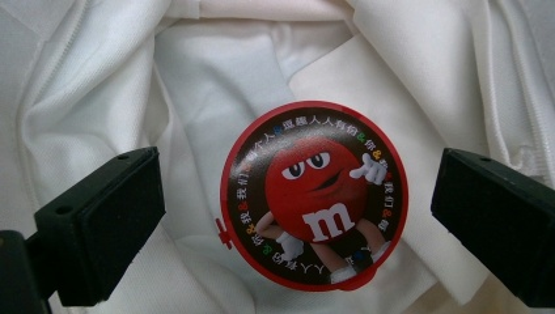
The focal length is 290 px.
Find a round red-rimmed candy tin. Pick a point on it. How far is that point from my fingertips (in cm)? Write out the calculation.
Where the fingertips would meet: at (302, 162), depth ≈ 11.2 cm
Round red-rimmed candy tin: at (314, 192), depth ≈ 9.4 cm
Ahead = object depth − fingertip depth = 9.4 − 11.2 = -1.8 cm
Right of the fingertips ≈ 0.2 cm
Down from the fingertips ≈ 1.0 cm
Distance = √(ahead² + right² + down²) = √((-1.8)² + 0.2² + 1.0²) = 2.1 cm
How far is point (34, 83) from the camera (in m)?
0.11
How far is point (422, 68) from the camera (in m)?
0.15
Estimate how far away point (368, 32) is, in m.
0.16
